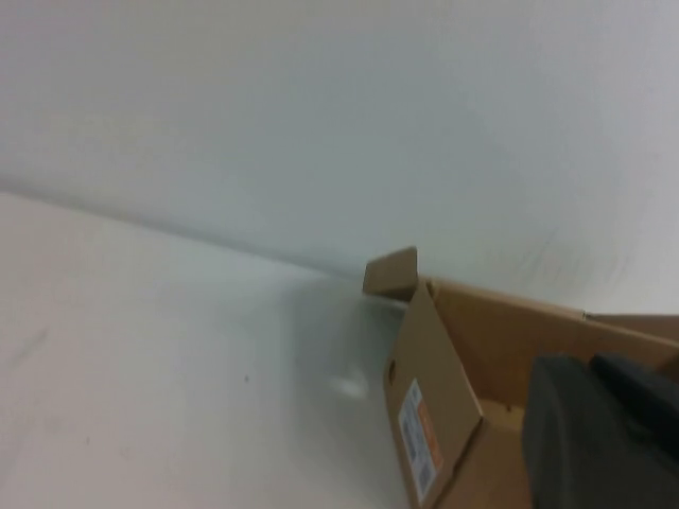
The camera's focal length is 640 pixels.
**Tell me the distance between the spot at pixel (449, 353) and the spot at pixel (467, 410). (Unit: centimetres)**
Roughly 6.7 centimetres.

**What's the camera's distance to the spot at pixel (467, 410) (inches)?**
Depth: 18.7 inches.

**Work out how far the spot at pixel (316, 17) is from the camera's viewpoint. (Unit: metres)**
Roughly 0.724 metres from the viewpoint.

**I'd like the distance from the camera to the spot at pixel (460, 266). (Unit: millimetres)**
Its depth is about 903 millimetres.

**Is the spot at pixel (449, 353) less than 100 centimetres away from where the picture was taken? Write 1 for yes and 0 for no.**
1

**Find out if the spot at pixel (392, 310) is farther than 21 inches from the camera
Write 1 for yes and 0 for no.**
1

